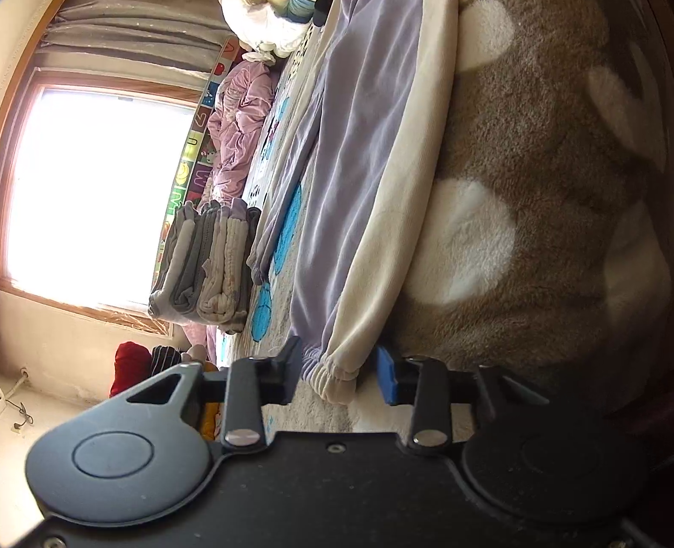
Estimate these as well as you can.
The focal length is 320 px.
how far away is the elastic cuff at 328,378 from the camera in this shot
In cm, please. 15.0 centimeters
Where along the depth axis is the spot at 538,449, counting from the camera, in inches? 2.0 inches
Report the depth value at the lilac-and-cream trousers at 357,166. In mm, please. 206 millimeters
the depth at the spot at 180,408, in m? 0.068 meters
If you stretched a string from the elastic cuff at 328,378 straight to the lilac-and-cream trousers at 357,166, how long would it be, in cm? 13.7 centimeters
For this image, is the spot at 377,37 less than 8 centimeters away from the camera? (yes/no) no
